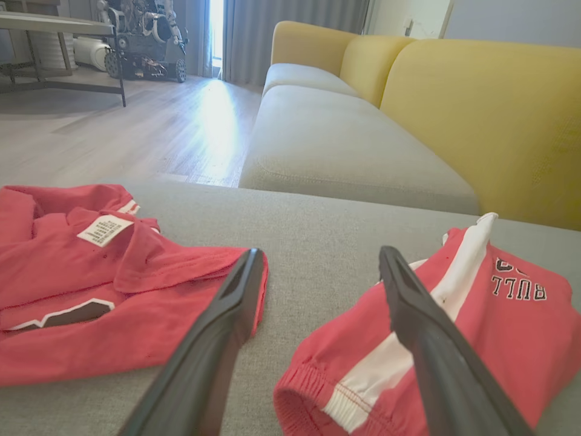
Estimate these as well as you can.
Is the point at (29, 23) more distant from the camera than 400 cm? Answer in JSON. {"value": false}
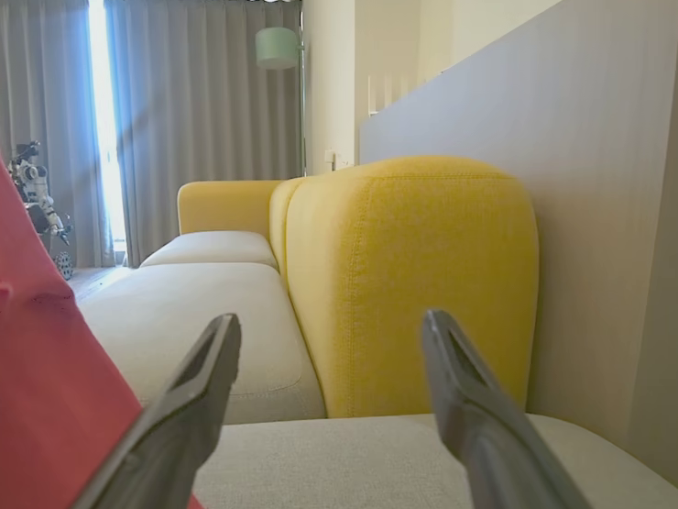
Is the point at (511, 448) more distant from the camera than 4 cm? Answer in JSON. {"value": true}
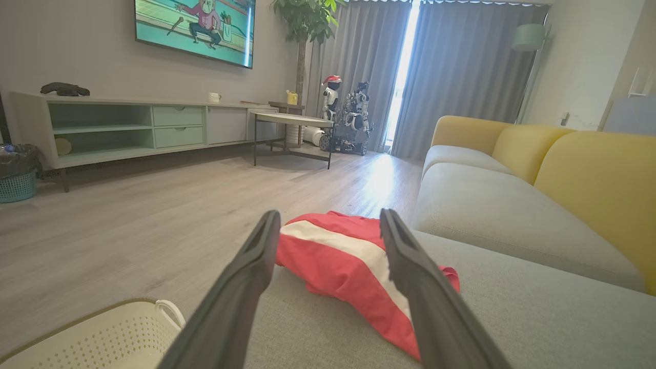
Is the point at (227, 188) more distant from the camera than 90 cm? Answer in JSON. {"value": true}
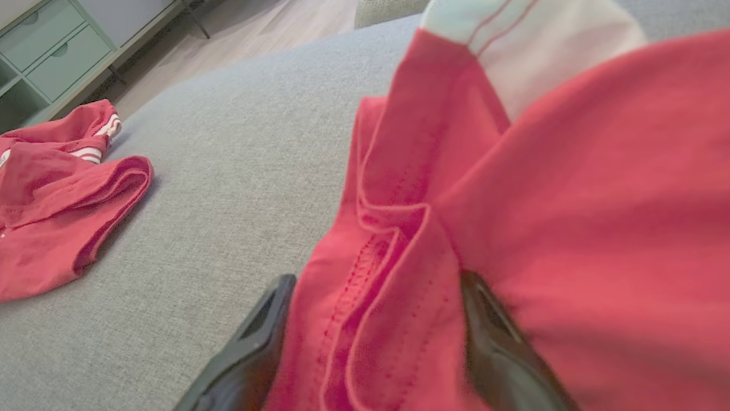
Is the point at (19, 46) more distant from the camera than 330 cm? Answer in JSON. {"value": false}
